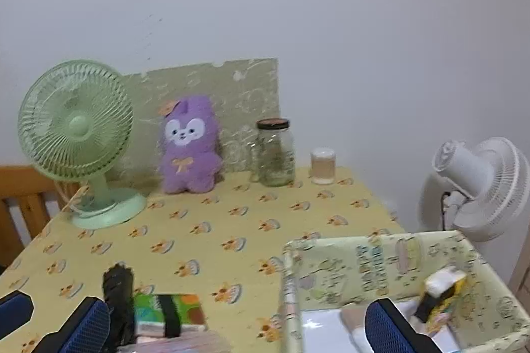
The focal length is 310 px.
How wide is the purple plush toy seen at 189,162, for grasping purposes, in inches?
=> 4.6 in
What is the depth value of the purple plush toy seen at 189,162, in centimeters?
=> 65.6 cm
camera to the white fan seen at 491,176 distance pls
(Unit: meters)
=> 0.577 m
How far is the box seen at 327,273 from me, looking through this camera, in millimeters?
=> 300 mm
